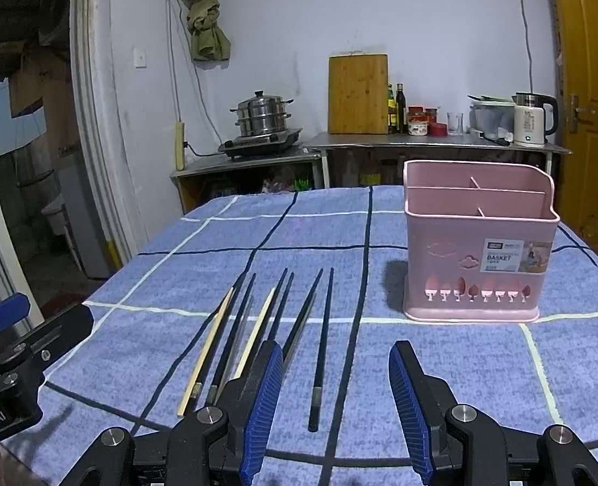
| pink basket pixel | (480, 240) |
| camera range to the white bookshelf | Not in the image. |
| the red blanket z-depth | Can't see any red blanket. |
